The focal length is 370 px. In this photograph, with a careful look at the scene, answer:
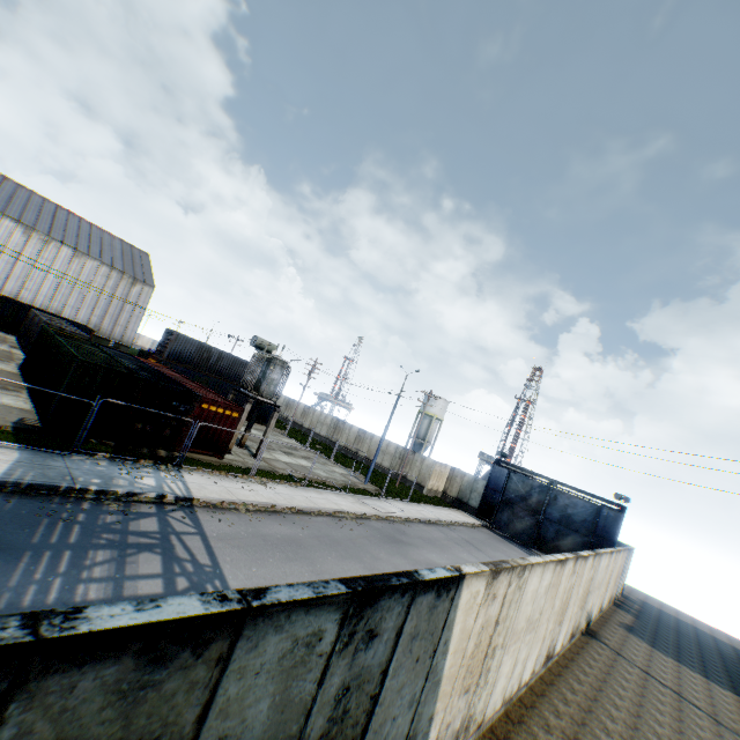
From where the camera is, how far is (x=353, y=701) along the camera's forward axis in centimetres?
392

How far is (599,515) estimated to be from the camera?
30.5 meters

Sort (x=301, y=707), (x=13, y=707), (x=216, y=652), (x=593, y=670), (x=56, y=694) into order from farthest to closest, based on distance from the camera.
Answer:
(x=593, y=670) → (x=301, y=707) → (x=216, y=652) → (x=56, y=694) → (x=13, y=707)

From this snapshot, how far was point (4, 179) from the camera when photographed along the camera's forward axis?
4897cm

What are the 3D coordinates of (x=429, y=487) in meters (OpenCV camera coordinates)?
(5.98, 11.80, 37.19)

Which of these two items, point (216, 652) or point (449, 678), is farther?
point (449, 678)

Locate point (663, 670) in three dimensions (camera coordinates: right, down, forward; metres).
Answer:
(12.36, 12.65, 15.60)

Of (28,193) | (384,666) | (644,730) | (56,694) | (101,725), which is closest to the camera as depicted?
(56,694)

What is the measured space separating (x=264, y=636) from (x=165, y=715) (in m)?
0.70

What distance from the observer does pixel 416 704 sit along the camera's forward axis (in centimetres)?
511

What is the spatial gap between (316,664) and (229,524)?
11.0 metres

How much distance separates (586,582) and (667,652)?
9387 mm

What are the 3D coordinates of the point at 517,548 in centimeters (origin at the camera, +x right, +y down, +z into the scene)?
(1186, 1437, 2977)

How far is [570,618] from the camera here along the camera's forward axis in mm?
13164

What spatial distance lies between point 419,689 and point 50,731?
4.66m

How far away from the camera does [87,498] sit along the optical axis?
35.6ft

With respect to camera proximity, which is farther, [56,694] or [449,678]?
[449,678]

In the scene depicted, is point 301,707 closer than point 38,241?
Yes

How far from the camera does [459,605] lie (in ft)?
18.1

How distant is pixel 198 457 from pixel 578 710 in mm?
17576

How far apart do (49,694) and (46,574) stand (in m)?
7.70

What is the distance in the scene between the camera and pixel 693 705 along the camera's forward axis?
1324cm

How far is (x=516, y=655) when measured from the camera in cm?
857
